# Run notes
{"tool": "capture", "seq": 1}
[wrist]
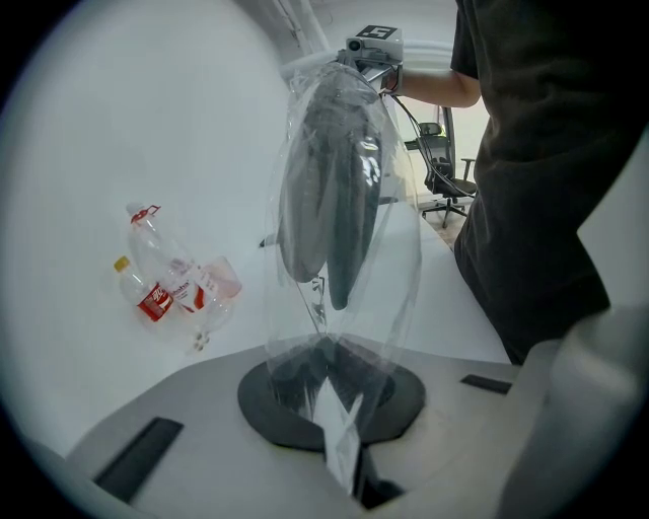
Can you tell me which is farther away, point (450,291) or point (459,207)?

Point (459,207)

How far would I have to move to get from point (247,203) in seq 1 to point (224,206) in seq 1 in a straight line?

12cm

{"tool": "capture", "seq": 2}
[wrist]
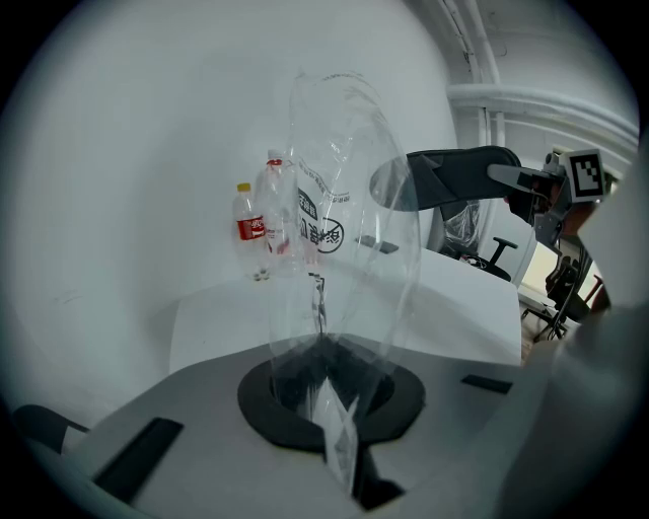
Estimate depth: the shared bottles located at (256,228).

33cm

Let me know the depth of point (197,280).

31cm

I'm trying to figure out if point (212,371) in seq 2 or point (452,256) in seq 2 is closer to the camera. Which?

Point (212,371) in seq 2

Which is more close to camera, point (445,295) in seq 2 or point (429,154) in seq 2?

Point (429,154) in seq 2

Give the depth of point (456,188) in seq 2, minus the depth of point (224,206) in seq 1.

-21cm

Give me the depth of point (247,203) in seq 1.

53cm

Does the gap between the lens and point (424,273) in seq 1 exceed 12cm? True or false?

True

